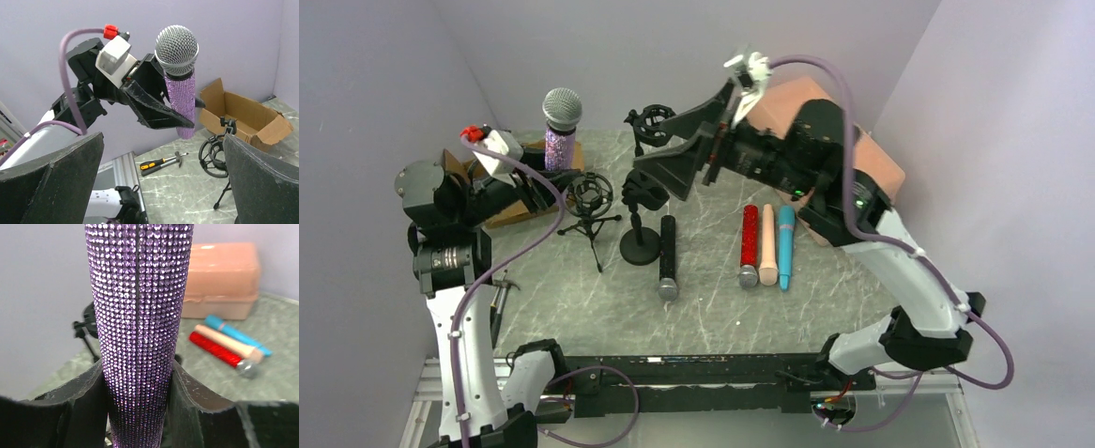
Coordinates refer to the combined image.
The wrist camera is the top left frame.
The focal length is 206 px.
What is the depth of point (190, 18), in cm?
65.2
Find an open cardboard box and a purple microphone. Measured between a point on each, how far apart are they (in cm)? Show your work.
Open cardboard box: at (245, 115), depth: about 83.1 cm
Purple microphone: at (181, 96), depth: about 28.2 cm
Difference in the image plane: about 29.1 cm
Depth difference = 83.1 - 28.2 = 54.9 cm
Total distance = sqrt(difference in the image plane^2 + depth difference^2) = sqrt(29.1^2 + 54.9^2) = 62.1 cm
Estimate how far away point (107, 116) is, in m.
0.76
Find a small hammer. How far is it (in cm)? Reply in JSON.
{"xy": [171, 162], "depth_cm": 80.2}
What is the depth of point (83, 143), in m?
0.12
